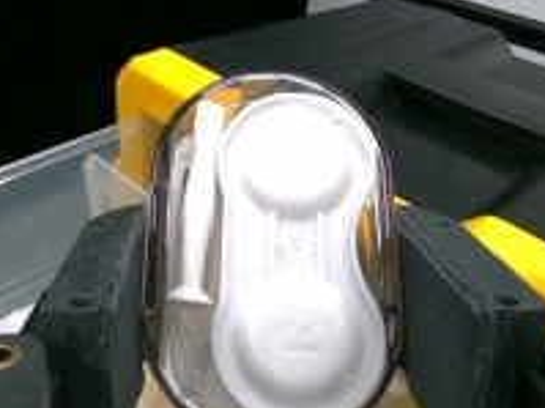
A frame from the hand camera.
Given the spot at pixel (510, 26) and the spot at pixel (508, 91), return the one closer to the camera. Answer in a sentence.
Between the spot at pixel (510, 26) and the spot at pixel (508, 91), the one that comes first in depth is the spot at pixel (508, 91).

How far into the scene is the spot at pixel (360, 64), counting from the camera in cm? Answer in a sentence.
The photo places the spot at pixel (360, 64) at a depth of 20.8 centimetres.

Where along the depth axis is the spot at pixel (245, 253), counting from the camera in cm? Answer in a sentence.
The distance from the camera to the spot at pixel (245, 253) is 7.9 centimetres.

Distance of the spot at pixel (39, 173) from the lens in cm? Answer in a sentence.
The range from the camera to the spot at pixel (39, 173) is 18.0 centimetres.

The spot at pixel (39, 173) and the spot at pixel (86, 308): distance in cm? Answer in a sentence.
The distance of the spot at pixel (39, 173) from the spot at pixel (86, 308) is about 12.5 centimetres.

